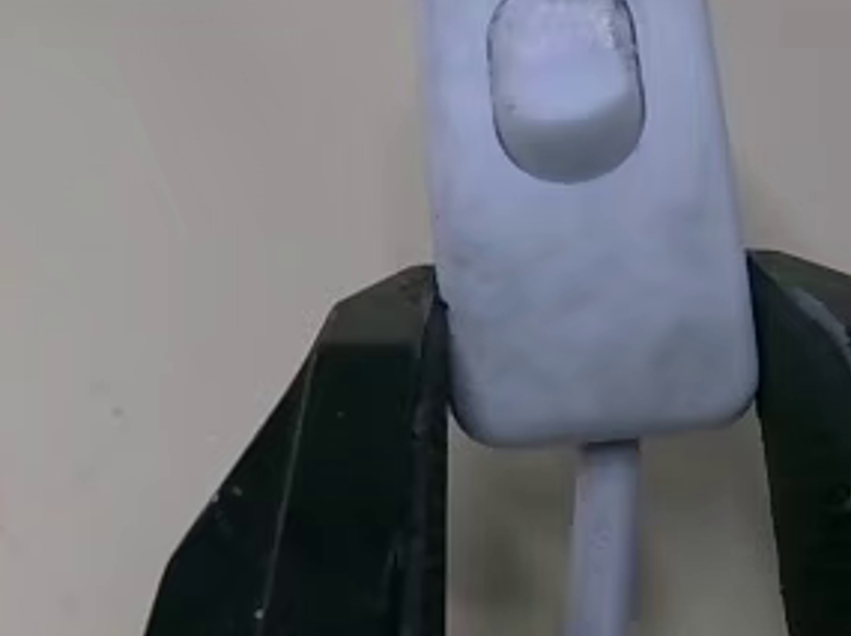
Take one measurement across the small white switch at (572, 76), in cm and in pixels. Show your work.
True span ≈ 1.1 cm
Endpoints: (492, 86), (637, 69)
Apparent span = sqrt((637 - 492)^2 + (86 - 69)^2) = 146 px
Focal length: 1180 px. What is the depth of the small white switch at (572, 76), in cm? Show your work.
Depth = focal length * true span / apparent span = 1180 * 1.1 / 146 = 8.9 cm
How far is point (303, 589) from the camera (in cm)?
6.5
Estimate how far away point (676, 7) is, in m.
0.094
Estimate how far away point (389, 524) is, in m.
0.068
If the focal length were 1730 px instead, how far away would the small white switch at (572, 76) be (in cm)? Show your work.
Depth = focal length * true span / apparent span = 1730 * 1.1 / 146 = 13.0 cm
